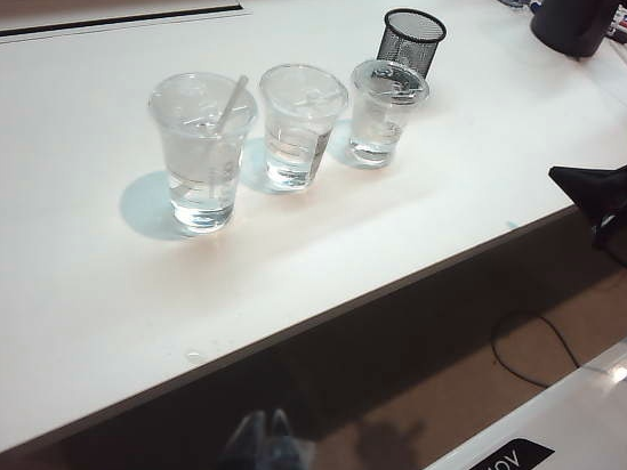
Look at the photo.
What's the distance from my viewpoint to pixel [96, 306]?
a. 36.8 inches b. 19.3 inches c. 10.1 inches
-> b
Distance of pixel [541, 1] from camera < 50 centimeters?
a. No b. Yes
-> a
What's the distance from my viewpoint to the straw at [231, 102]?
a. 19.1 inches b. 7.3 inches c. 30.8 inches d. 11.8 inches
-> a
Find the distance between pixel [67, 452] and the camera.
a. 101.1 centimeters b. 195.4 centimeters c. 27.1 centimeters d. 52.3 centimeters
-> a
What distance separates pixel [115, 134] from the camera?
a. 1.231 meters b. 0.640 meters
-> b
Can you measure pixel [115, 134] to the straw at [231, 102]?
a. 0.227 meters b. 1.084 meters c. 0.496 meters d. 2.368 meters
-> a
